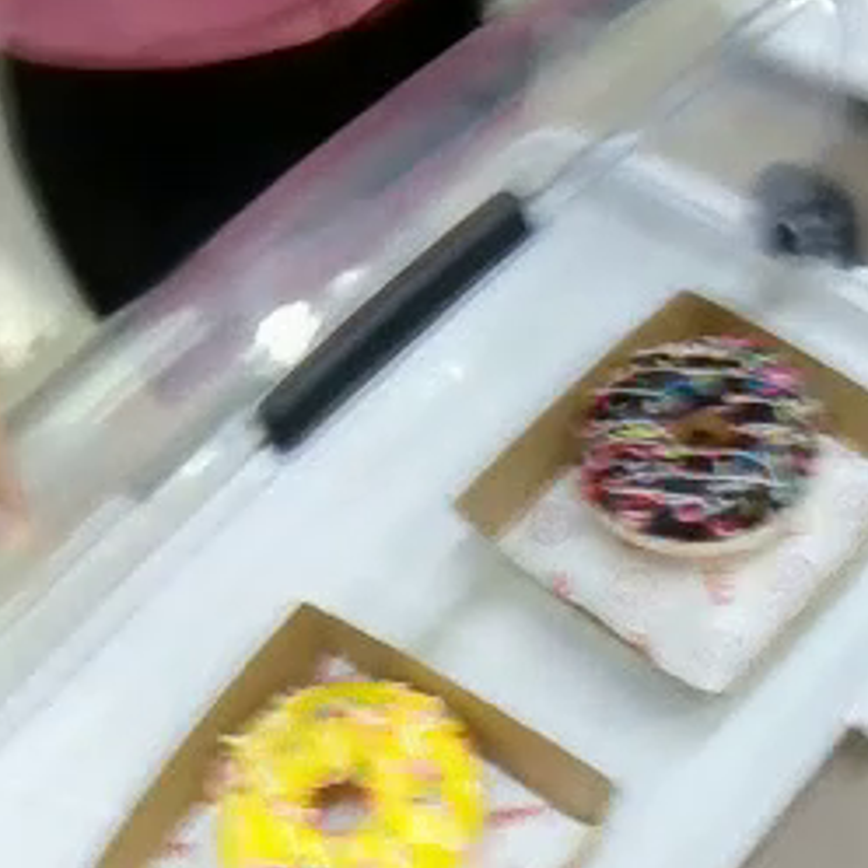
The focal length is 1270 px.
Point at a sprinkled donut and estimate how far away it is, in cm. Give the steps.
Position in the image: (698, 442)
Opposite edges: (582, 446), (817, 446)
Apparent size = 817 − 582 = 235 px
Physical size ≈ 8.8 cm
Depth = focal length × physical size / apparent size = 1270 × 8.8 / 235 = 47.6 cm
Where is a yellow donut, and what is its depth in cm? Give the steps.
Position in the image: (355, 782)
Opposite edges: (218, 813), (484, 813)
Apparent size = 484 − 218 = 266 px
Physical size ≈ 9.2 cm
Depth = focal length × physical size / apparent size = 1270 × 9.2 / 266 = 43.9 cm
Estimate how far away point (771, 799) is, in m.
0.427
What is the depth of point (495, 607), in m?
0.483
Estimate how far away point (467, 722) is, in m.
0.446
